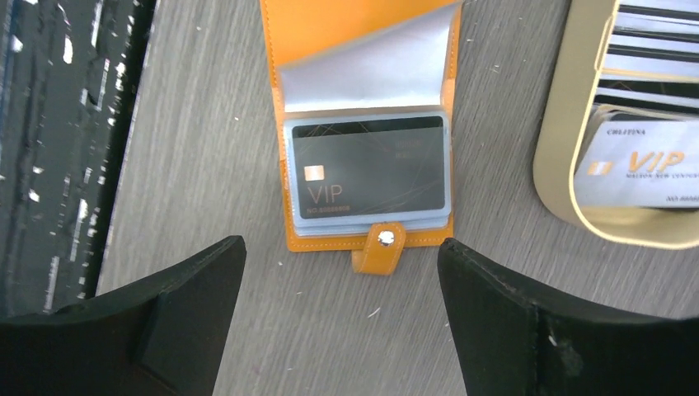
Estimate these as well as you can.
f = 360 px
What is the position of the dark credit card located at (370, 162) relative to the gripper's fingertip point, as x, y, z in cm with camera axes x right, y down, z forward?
(1.7, -4.1, 5.4)
